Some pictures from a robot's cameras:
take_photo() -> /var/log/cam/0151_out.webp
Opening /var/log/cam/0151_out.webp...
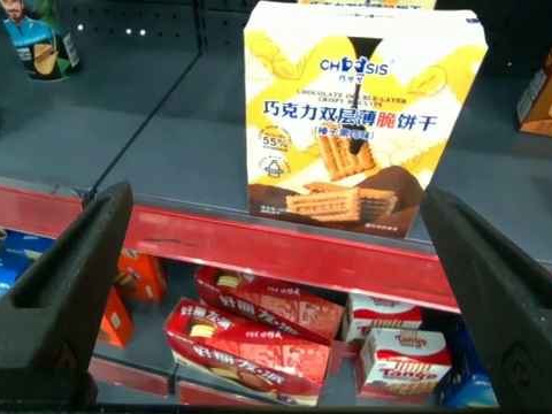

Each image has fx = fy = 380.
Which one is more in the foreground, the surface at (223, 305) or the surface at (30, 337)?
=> The surface at (30, 337).
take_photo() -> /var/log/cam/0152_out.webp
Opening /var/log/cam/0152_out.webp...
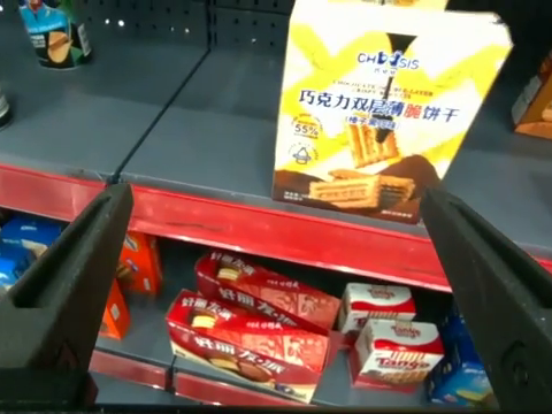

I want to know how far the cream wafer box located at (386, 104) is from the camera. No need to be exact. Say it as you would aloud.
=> Nine inches.
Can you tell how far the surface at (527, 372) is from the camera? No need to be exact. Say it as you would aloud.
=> Three inches.
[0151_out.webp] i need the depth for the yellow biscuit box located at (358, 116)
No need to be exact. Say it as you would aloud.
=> Eight inches.
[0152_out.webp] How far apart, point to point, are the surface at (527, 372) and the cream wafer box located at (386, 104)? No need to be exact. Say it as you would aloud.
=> Seven inches.
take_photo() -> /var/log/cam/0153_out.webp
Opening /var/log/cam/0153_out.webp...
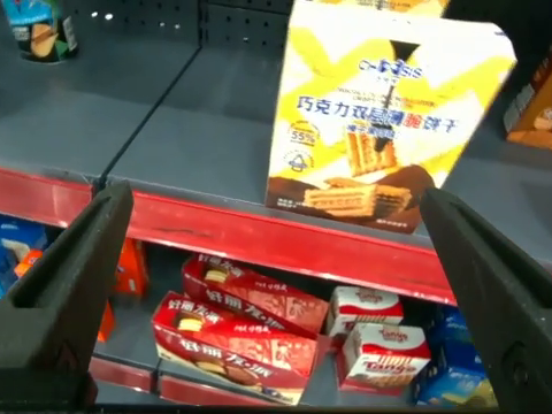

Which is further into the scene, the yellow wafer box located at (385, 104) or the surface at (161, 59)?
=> The surface at (161, 59).
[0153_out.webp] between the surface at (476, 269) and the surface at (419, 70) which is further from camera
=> The surface at (419, 70).
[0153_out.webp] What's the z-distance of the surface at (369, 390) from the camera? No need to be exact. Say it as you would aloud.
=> Twenty-three inches.
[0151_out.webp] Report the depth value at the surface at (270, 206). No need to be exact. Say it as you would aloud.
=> Ten inches.
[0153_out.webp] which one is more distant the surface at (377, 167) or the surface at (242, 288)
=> The surface at (242, 288).
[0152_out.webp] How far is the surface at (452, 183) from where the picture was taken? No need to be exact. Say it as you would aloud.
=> Thirteen inches.
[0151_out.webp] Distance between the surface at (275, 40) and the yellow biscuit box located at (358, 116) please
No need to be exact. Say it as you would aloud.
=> Two inches.
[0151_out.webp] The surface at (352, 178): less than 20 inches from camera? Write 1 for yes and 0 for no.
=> 1
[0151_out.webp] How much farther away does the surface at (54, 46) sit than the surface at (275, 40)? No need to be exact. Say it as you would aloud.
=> Nine inches.
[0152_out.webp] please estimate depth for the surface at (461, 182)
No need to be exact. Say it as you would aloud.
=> Thirteen inches.
